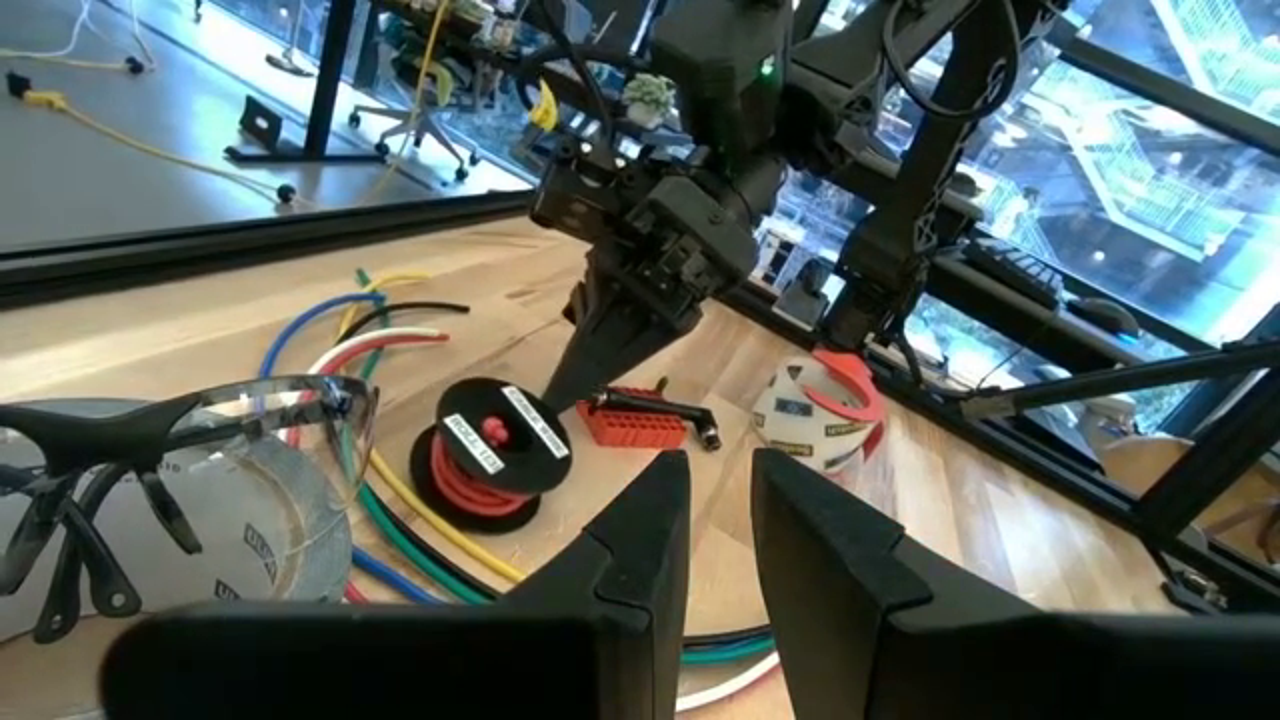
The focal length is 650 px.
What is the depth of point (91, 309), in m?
0.306
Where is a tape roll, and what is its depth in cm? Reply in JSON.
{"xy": [821, 407], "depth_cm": 45.4}
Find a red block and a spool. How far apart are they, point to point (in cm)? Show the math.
Red block: pixel (621, 429), depth ~ 39.3 cm
Spool: pixel (491, 459), depth ~ 28.2 cm
Gap in the image plane ~ 5.2 cm
Depth gap = 39.3 - 28.2 = 11.1 cm
Total distance = sqrt(gap in the image plane**2 + depth gap**2) = sqrt(5.2**2 + 11.1**2) = 12.3 cm
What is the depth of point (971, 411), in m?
0.674
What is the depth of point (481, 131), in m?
3.365
